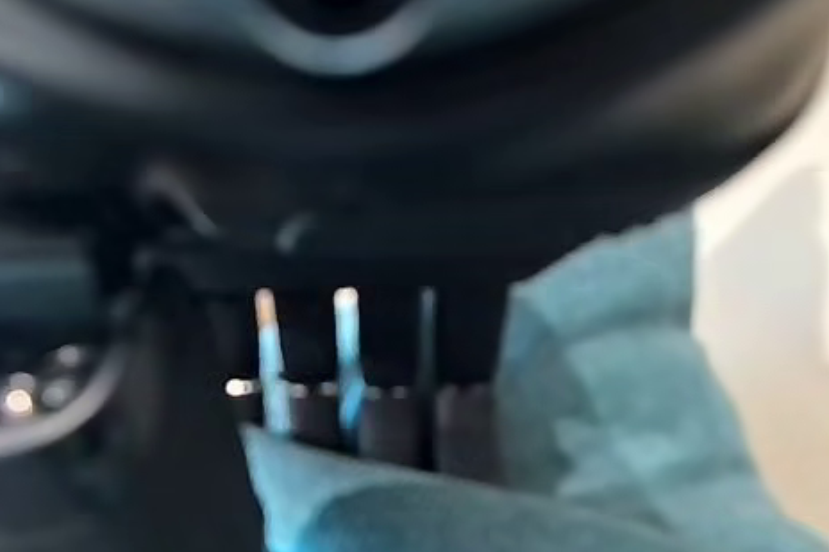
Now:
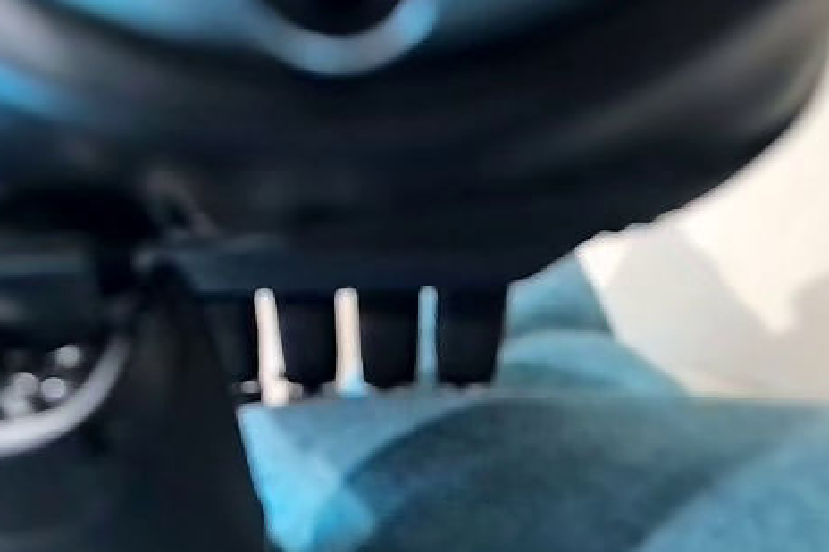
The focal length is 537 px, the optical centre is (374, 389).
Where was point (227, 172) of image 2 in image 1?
on the gripper
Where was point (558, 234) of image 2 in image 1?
on the gripper
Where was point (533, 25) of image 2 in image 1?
on the gripper
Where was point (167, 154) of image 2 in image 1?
on the gripper
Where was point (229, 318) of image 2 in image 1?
on the gripper
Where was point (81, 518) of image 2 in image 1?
on the gripper
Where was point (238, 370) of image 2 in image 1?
on the gripper
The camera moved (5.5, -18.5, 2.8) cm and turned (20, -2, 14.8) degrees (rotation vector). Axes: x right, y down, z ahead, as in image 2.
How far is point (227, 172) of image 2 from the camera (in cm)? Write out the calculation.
In image 1: it moves with the camera, so can't triangulate
Estimated depth ≈ 5.5 cm
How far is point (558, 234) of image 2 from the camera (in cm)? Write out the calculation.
In image 1: it moves with the camera, so can't triangulate
Estimated depth ≈ 6.6 cm
